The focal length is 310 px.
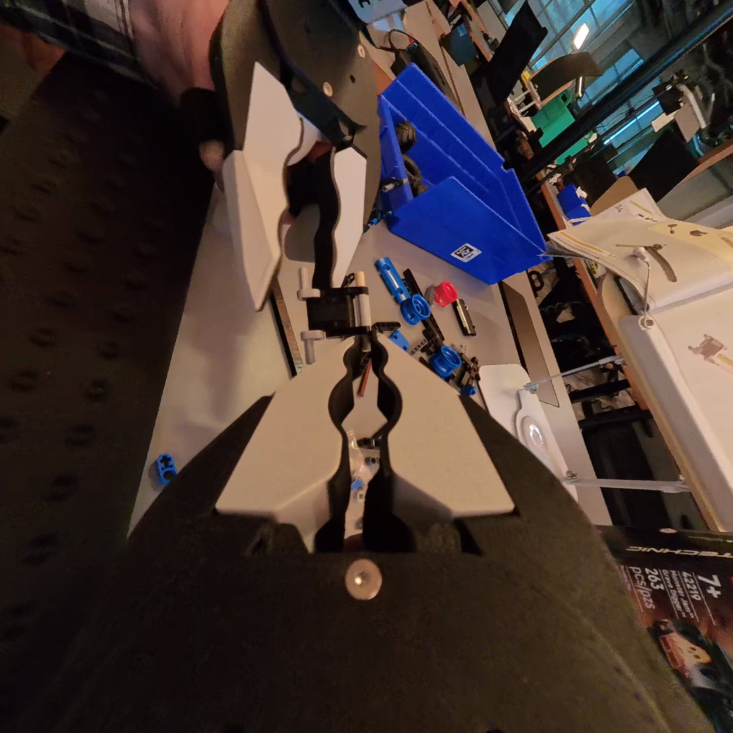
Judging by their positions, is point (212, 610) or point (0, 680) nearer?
point (212, 610)

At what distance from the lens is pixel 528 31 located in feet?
6.09

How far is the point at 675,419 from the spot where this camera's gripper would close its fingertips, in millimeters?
335

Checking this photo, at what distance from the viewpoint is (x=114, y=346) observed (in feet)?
0.52

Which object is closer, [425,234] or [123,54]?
[123,54]

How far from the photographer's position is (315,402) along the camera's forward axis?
9.1 centimetres

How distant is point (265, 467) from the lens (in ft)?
0.24

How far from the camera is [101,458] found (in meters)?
0.14

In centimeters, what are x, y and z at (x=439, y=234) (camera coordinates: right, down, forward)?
(10.1, -18.2, 42.5)

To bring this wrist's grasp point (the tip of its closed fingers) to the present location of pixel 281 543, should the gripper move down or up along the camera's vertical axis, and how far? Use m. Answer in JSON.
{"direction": "down", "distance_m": 0.048}

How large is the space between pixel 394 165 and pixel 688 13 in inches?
314.58

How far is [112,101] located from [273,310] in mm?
169

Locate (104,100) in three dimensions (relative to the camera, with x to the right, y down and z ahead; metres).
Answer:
(-0.173, -0.175, 0.203)

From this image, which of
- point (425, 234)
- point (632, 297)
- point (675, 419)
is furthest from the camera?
point (425, 234)

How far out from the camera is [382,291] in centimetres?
35.4

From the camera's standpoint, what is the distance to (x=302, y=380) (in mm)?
101

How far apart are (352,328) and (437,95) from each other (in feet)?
1.59

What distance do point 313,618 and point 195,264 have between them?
0.24 meters

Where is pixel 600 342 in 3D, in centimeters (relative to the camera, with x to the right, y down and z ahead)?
(130.9, -13.4, 172.1)

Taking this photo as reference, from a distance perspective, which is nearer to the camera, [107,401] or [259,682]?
[259,682]

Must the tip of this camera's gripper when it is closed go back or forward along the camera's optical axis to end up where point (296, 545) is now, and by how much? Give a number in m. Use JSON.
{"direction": "back", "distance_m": 0.096}

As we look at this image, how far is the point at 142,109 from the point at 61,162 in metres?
0.08

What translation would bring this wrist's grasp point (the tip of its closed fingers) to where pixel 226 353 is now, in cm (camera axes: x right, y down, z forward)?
(-9.7, 0.6, 6.0)

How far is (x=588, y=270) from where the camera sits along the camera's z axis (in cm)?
173.2

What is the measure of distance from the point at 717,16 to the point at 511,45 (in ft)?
6.12

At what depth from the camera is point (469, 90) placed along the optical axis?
102.6cm

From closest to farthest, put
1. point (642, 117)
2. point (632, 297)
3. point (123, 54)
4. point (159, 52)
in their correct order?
point (159, 52)
point (123, 54)
point (632, 297)
point (642, 117)
